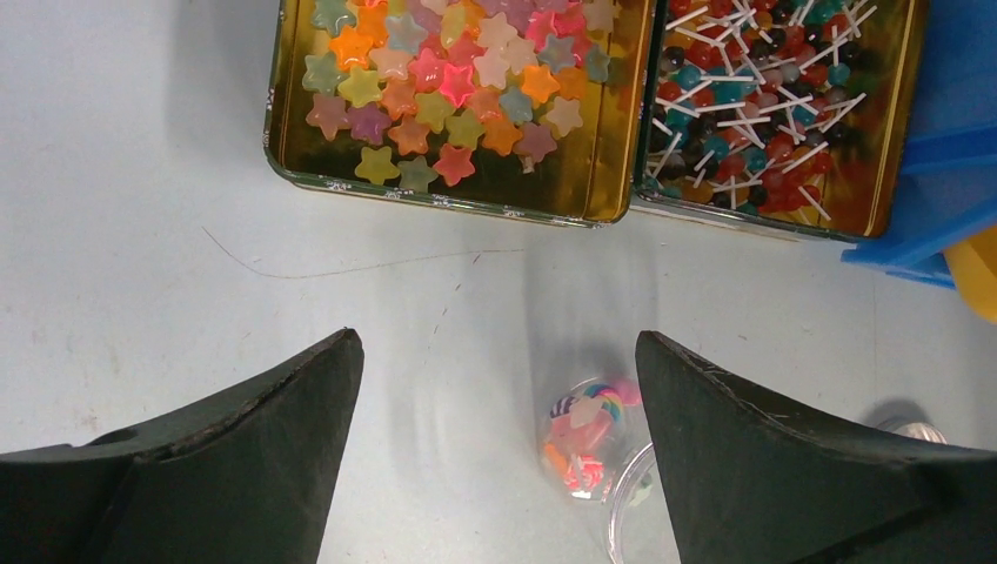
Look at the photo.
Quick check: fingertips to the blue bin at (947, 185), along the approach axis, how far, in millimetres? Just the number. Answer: 136
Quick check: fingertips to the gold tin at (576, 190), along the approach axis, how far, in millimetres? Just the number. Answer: 148
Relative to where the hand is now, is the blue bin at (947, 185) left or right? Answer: right
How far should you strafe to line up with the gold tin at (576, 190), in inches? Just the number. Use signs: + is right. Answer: +1.8
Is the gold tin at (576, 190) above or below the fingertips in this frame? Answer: above
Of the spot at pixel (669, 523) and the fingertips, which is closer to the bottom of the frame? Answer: the spot at pixel (669, 523)
